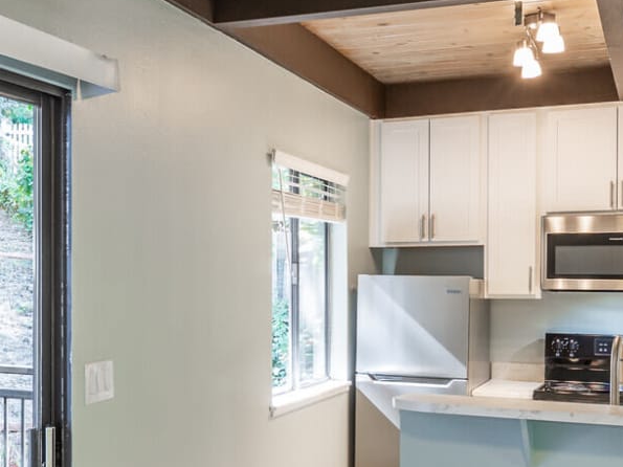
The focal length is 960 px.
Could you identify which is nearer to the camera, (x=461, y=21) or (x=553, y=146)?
(x=461, y=21)

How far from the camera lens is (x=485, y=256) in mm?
5024

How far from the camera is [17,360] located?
8.02ft

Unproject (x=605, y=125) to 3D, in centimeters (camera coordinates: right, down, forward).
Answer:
(140, -52, 487)

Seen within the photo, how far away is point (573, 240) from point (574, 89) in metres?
0.75

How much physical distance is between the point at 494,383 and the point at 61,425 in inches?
124

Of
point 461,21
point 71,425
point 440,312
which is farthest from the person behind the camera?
point 440,312

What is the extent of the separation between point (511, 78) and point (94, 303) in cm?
307

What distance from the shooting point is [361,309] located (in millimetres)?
4842

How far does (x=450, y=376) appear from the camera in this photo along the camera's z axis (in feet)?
15.4

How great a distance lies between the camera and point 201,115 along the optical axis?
329 cm

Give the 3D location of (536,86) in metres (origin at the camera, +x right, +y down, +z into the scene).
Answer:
(1.10, -0.73, 5.01)

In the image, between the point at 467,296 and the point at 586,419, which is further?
the point at 467,296

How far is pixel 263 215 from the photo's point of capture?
3822mm

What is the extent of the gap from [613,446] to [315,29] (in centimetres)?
216

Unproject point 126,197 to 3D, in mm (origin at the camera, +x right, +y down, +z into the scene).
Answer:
(-553, -105, 2786)

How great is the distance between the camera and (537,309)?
17.2ft

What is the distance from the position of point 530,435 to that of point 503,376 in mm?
2374

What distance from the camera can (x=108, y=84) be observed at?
2531mm

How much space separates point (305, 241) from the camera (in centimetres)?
471

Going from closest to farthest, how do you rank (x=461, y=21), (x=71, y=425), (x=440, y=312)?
(x=71, y=425) → (x=461, y=21) → (x=440, y=312)

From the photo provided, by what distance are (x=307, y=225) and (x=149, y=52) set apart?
191 centimetres
